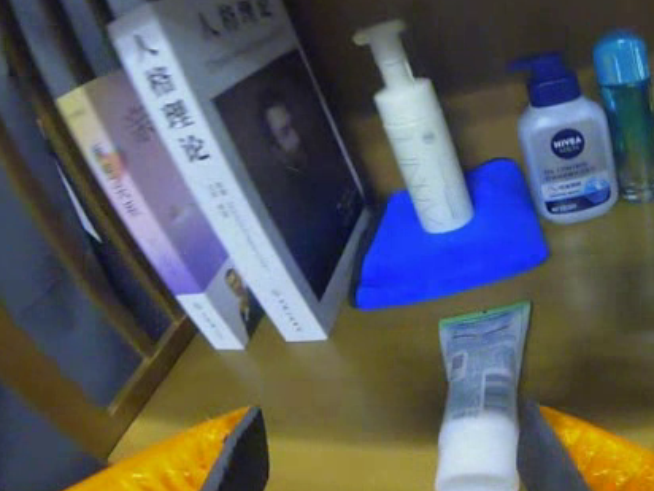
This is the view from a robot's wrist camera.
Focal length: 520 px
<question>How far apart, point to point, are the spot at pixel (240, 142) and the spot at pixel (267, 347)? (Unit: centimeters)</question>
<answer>17.2 cm</answer>
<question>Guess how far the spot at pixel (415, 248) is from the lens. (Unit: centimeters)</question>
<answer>It's 36.8 cm away.</answer>
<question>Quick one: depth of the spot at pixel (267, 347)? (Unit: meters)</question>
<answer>The depth is 0.373 m.</answer>
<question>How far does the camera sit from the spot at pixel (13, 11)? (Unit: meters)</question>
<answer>I'd estimate 0.289 m.</answer>
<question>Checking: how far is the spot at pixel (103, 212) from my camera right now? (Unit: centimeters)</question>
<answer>35.7 cm or so.</answer>
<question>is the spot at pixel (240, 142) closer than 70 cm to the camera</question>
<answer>Yes</answer>
